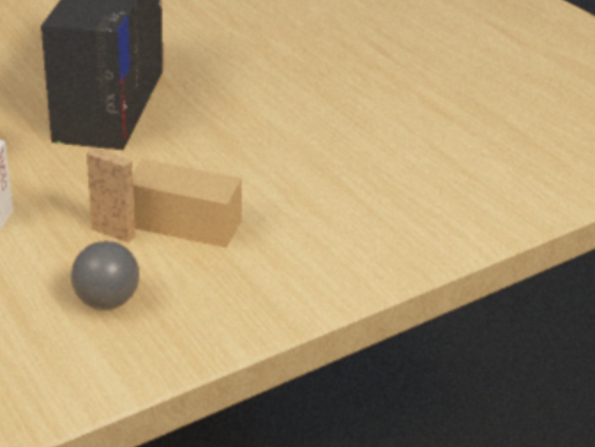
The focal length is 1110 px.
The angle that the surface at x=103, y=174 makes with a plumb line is 0 deg.
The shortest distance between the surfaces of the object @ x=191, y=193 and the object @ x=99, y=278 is 2.2 inches.
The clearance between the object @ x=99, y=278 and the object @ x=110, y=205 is 1.5 inches.
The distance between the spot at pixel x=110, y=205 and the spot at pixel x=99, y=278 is 3.3 inches.
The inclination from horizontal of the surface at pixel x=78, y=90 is 90 deg.
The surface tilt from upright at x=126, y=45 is 0 deg.
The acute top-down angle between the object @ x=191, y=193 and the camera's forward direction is 76 deg.
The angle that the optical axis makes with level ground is 36 deg.
